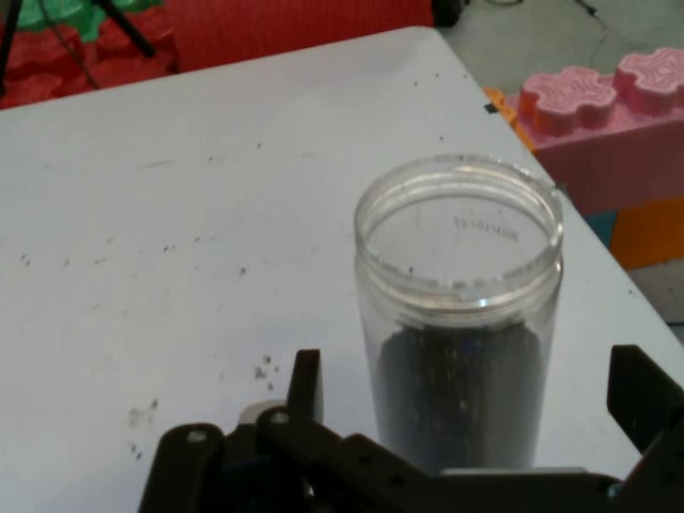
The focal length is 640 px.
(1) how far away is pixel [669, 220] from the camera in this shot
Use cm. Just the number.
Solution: 110.9
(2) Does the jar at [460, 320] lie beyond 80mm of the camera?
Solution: yep
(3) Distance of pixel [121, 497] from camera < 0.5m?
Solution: yep
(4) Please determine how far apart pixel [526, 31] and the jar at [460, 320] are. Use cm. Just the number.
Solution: 190.7
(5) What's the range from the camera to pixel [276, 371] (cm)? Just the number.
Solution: 38.8
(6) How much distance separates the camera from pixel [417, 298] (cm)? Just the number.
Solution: 18.0
